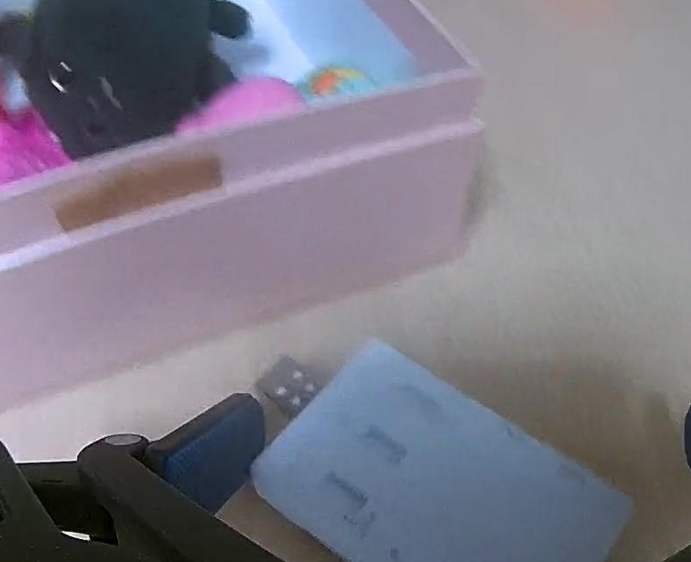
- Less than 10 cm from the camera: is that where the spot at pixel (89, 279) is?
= no
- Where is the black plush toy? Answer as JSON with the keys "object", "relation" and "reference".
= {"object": "black plush toy", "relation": "in", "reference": "pink box"}
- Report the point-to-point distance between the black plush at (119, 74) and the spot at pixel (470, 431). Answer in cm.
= 13.9
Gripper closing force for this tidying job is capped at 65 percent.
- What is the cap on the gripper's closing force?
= 65 percent
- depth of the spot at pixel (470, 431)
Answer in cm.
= 13.9
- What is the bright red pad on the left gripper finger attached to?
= The pad on the left gripper finger is dark blue, not red, and it is attached to a black finger.
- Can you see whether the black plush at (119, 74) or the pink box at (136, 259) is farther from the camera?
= black plush
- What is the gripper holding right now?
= Nothing; the gripper is open.
